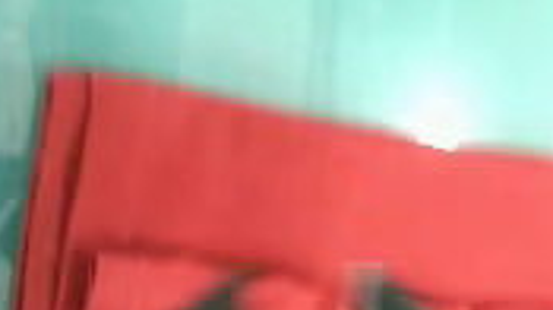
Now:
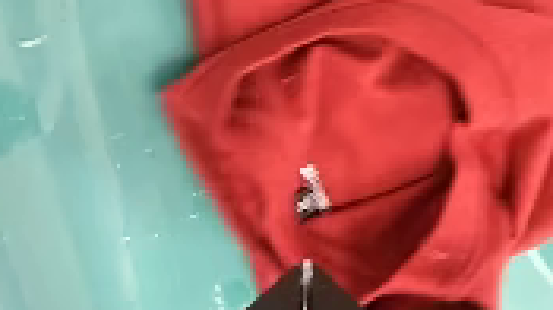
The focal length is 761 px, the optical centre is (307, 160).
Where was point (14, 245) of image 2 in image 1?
out of view
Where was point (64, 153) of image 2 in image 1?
out of view
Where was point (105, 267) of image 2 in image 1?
out of view
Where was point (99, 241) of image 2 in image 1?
out of view
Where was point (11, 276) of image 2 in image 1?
out of view
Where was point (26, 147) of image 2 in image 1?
out of view
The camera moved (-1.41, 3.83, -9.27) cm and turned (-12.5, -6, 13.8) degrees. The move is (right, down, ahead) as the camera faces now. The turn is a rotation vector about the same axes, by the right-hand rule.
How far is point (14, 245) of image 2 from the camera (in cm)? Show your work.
In image 1: out of view, so can't triangulate
Depth ~ 33.4 cm
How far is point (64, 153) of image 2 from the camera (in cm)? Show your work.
In image 1: out of view, so can't triangulate
Depth ~ 33.6 cm
